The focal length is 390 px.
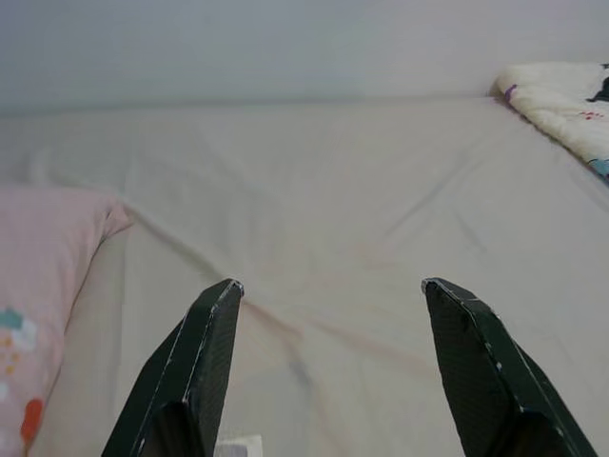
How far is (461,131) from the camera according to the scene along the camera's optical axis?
0.846 meters

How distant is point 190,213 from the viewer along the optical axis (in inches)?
23.13

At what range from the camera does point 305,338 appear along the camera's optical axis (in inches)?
17.73

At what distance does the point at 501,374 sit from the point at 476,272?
0.514m

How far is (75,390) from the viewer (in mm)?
392

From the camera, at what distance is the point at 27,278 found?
397 mm

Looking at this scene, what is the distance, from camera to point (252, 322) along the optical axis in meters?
0.461

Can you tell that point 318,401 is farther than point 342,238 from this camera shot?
No

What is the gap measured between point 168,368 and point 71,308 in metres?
0.459

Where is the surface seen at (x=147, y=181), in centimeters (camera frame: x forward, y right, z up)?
(64.5, -26.7, 7.7)

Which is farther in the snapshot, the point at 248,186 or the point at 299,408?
the point at 248,186

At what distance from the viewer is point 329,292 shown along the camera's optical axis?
0.500m

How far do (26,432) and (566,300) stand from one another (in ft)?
2.042

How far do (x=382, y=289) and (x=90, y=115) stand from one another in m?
0.705

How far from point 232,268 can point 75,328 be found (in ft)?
0.630

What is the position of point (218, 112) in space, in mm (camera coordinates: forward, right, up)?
(829, -190, 246)

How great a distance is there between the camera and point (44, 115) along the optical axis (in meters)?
0.809

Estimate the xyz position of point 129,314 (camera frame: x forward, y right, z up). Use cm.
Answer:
(45.8, -21.0, -10.3)

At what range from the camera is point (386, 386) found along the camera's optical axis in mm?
418

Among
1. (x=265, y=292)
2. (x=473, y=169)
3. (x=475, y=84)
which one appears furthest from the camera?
(x=475, y=84)

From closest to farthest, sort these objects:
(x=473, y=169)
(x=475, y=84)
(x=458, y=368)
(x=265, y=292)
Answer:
(x=458, y=368)
(x=265, y=292)
(x=473, y=169)
(x=475, y=84)

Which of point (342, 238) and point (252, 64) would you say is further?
point (252, 64)

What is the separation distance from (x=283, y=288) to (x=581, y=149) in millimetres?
712
